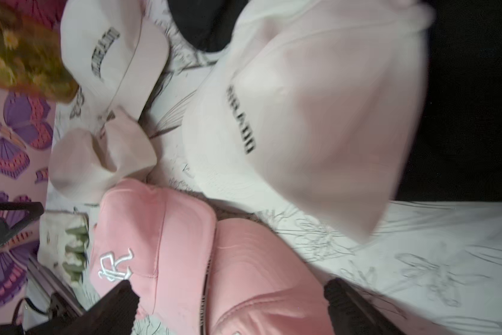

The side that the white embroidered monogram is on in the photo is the left.
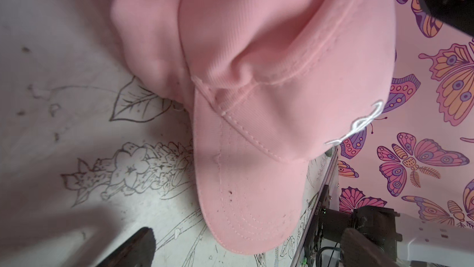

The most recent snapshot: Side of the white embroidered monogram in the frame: right.
